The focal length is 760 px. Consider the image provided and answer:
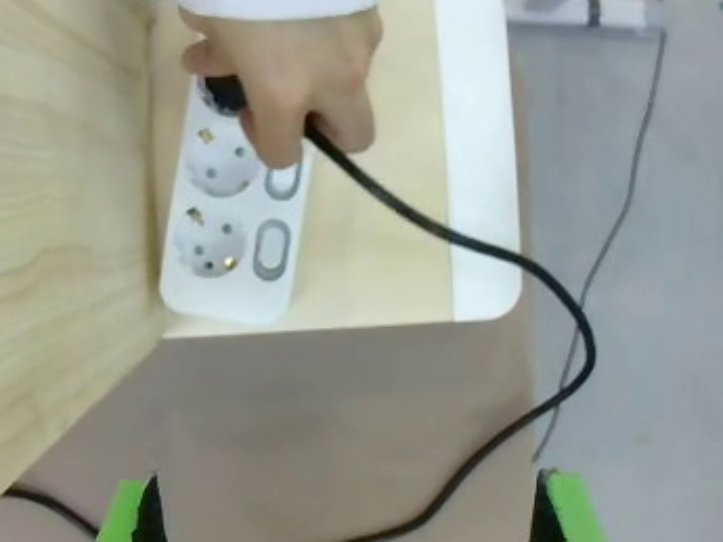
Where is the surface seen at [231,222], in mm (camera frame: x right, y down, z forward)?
(-66, -25, 383)

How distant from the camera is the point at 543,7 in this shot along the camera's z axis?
1.288 m

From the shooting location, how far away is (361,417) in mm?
490

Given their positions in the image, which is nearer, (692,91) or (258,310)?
(258,310)

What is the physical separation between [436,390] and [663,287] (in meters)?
1.091

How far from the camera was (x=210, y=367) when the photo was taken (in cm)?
48.2

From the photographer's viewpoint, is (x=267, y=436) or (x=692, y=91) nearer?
(x=267, y=436)

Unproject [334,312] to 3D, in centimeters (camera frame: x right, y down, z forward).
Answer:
(-1.5, 2.4, 42.9)

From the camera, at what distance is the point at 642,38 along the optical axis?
4.550ft

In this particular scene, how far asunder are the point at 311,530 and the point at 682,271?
1167 mm

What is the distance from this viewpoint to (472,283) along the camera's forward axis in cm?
43.1

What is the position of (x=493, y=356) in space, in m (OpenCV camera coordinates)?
(0.087, 0.056, 0.491)

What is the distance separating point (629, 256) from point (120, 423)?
3.839 feet

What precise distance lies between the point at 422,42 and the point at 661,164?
1.137 meters

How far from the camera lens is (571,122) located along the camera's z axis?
1397 millimetres

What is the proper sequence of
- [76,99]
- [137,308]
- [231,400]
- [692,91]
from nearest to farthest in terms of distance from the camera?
1. [76,99]
2. [137,308]
3. [231,400]
4. [692,91]

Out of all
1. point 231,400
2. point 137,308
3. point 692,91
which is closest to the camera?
point 137,308

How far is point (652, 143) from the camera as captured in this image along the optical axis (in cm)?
140.6

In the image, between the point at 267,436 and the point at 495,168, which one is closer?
the point at 495,168

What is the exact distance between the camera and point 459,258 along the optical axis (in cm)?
43.0

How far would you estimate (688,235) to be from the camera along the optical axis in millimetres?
1425

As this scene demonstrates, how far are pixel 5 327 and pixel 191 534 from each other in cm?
33.3

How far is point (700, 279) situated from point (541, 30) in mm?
585
